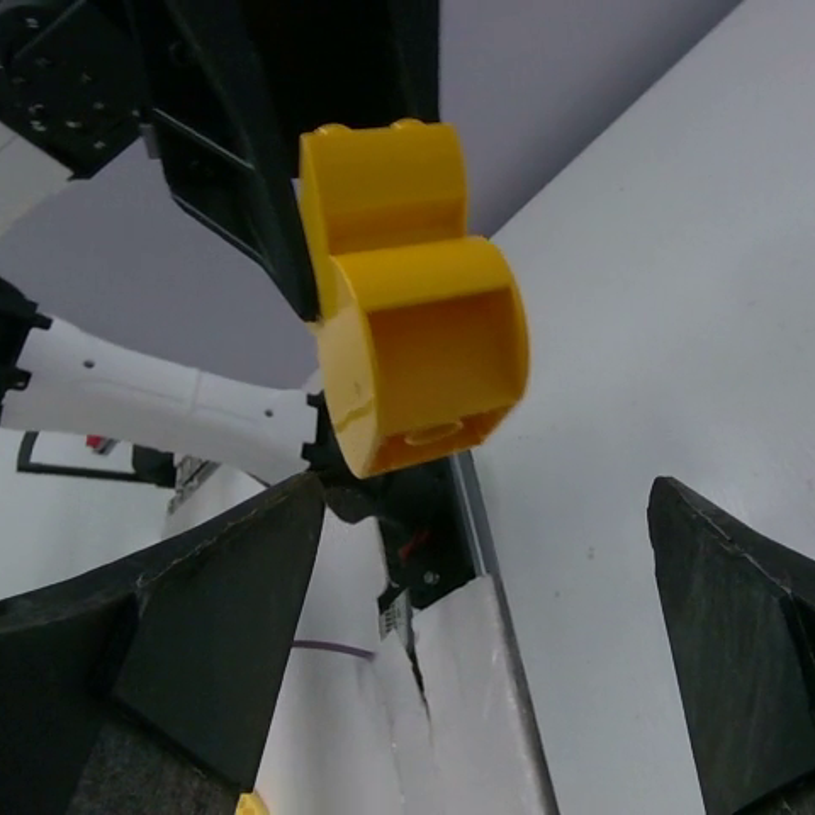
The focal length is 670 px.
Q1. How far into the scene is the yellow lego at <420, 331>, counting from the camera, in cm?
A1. 12 cm.

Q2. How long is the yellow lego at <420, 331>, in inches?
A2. around 3 in

